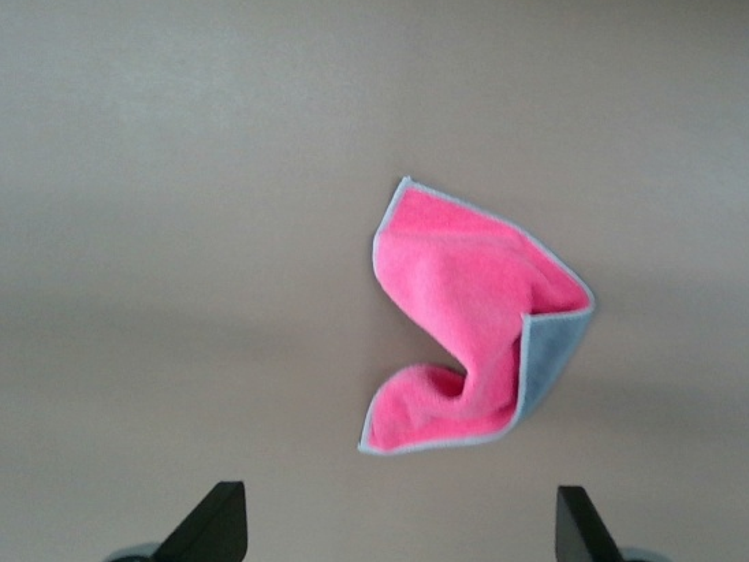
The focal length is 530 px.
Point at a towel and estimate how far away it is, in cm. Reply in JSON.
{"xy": [509, 309], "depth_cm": 38.7}
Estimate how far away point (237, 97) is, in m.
0.382
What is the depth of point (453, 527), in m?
0.461
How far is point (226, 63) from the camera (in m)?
0.377
